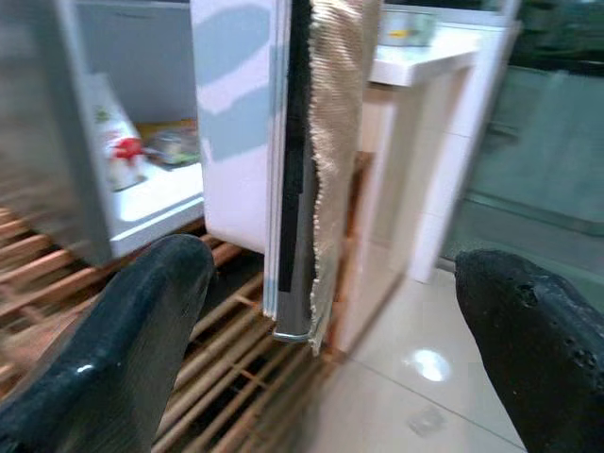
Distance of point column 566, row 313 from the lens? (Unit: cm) 6.4
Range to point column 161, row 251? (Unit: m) 0.083
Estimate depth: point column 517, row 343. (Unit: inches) 2.9
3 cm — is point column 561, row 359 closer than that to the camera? No.
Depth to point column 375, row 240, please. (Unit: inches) 34.2
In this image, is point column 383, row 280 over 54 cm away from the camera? Yes.
